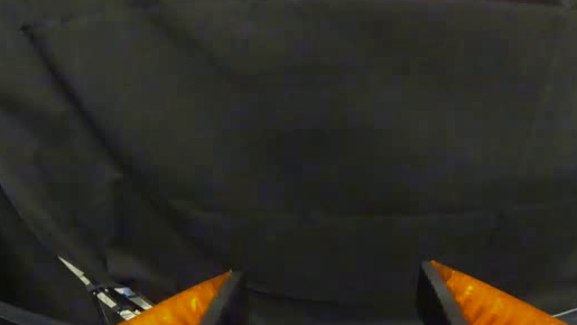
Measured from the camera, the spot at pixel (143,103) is 49.6 centimetres away.
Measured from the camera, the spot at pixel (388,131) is 47.3 centimetres away.
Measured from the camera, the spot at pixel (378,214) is 57.9 centimetres away.
